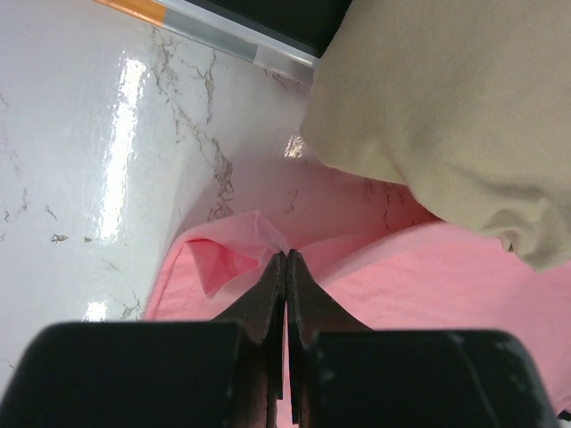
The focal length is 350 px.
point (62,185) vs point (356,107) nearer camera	point (356,107)
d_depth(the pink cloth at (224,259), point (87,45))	6.4 centimeters
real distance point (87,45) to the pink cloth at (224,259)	13.5 centimeters
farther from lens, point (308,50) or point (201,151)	point (201,151)
